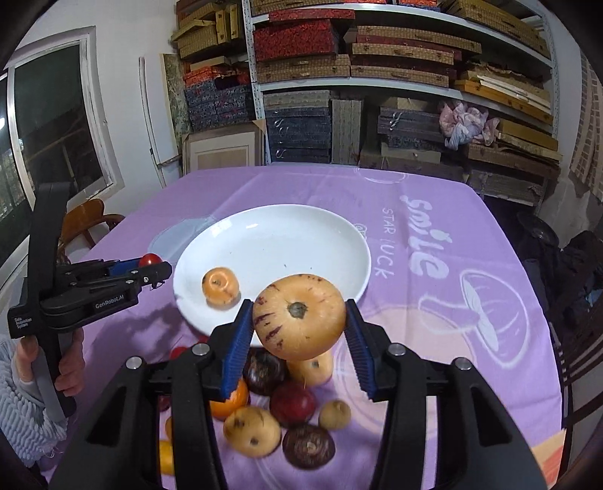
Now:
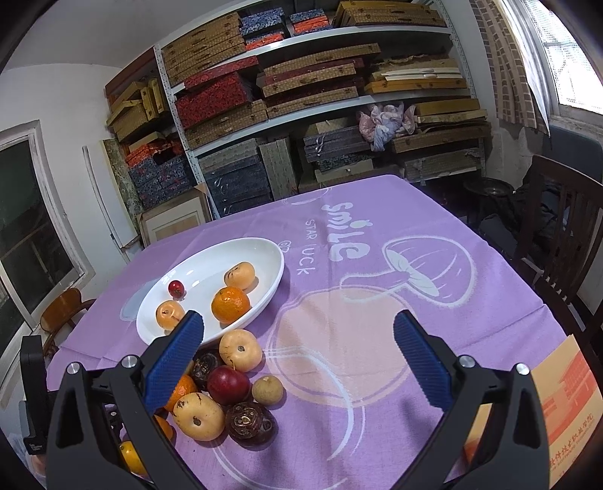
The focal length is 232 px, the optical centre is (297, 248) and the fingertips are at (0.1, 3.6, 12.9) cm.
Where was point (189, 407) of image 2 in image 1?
[250, 428]
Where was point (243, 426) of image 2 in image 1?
[306, 454]
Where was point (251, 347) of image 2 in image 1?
[326, 363]
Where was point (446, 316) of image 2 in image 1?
[497, 374]
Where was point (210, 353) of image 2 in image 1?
[272, 357]
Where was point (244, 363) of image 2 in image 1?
[315, 380]
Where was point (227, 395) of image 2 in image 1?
[294, 420]
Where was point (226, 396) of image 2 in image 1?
[293, 420]
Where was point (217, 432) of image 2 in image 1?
[270, 449]
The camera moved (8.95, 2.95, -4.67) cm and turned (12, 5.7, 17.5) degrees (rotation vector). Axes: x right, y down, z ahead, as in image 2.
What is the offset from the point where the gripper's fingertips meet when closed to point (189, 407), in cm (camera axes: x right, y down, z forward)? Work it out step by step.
Same point in image 1: (250, 428)
Lens distortion: too large to triangulate
Depth ≈ 14.1 cm
Right of the camera ≈ -8.9 cm
Down from the camera ≈ 13.0 cm
Offset = (right, down, depth) - fingertips = (-8.9, 13.0, 14.1) - (0.1, 3.6, 12.9) = (-9.0, 9.4, 1.2) cm
Between the fingers? no
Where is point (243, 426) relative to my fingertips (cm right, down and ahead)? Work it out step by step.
Same point in image 1: (306, 454)
Lens distortion: too large to triangulate
Depth ≈ 13.8 cm
Right of the camera ≈ -4.3 cm
Down from the camera ≈ 14.0 cm
Offset = (right, down, depth) - fingertips = (-4.3, 14.0, 13.8) - (0.1, 3.6, 12.9) = (-4.4, 10.4, 0.9) cm
Between the fingers? no
